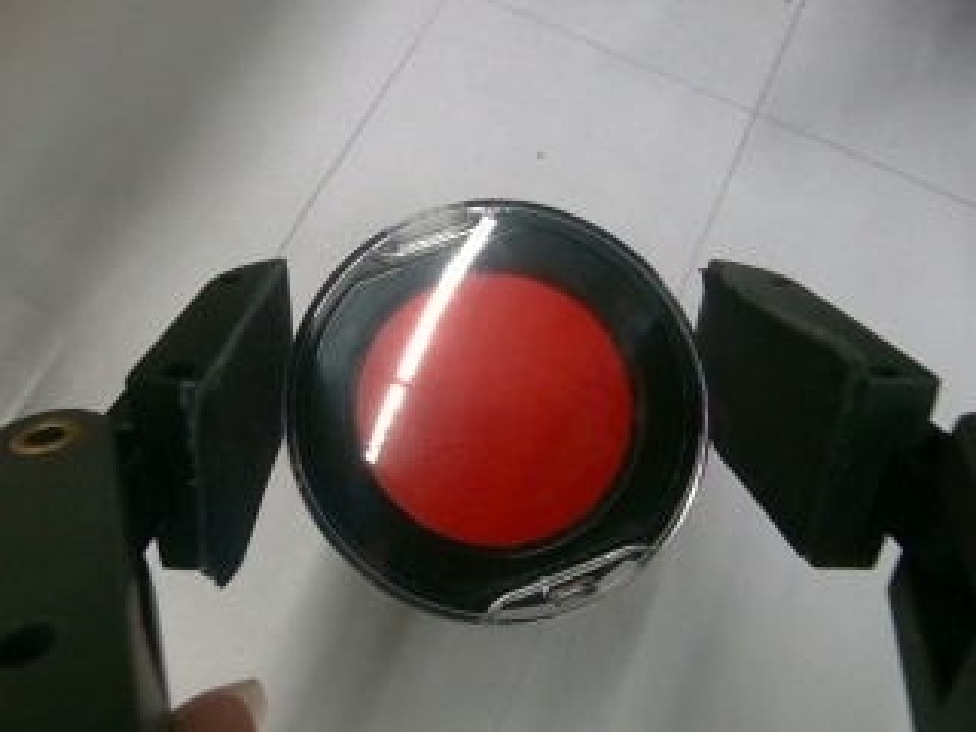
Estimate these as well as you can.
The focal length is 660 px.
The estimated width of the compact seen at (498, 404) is fifty-five millimetres.
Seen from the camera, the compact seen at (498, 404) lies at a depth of eighty-nine millimetres.
